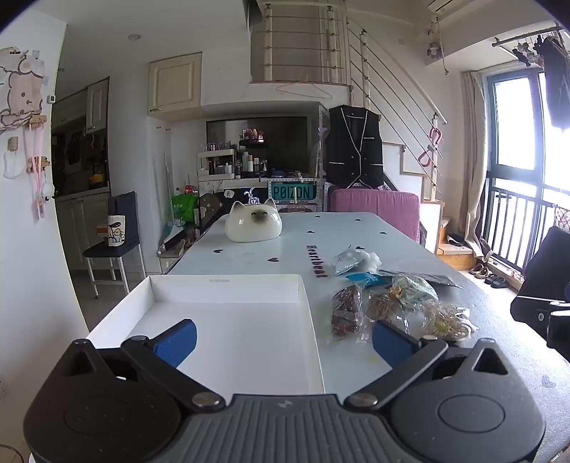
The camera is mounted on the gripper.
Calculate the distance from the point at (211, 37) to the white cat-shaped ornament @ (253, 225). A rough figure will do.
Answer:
Approximately 6 ft.
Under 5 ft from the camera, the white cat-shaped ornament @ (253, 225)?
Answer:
Yes
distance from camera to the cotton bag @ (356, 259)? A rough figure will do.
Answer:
About 2 ft from the camera.
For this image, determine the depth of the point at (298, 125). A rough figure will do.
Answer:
7 ft.
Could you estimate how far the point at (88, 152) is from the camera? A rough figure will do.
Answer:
It's about 7 ft away.
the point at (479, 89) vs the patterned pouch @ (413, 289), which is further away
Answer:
Farther: the point at (479, 89)
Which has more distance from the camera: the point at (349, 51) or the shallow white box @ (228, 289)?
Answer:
The point at (349, 51) is more distant.
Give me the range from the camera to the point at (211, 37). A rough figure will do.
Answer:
Its depth is about 5 ft.
